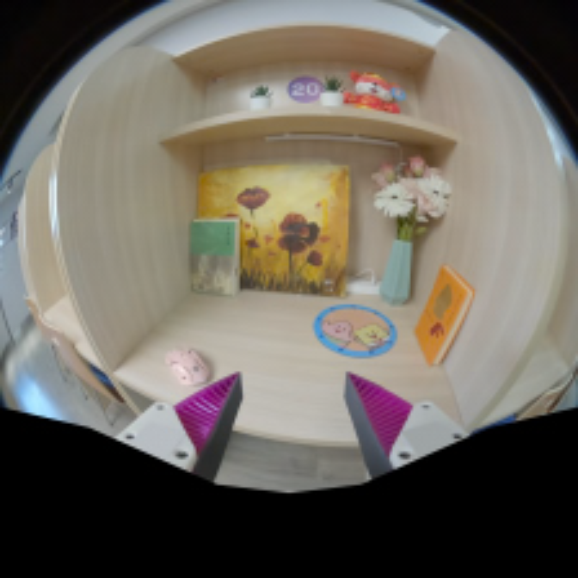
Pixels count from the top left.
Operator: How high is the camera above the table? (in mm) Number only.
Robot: 347
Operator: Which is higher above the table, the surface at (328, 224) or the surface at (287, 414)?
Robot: surface at (328, 224)
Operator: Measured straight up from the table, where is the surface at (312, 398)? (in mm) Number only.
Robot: 0
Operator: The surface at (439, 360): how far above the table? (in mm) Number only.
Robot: 21
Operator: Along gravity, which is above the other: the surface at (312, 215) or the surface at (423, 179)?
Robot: surface at (423, 179)
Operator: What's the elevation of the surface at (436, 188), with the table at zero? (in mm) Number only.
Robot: 368
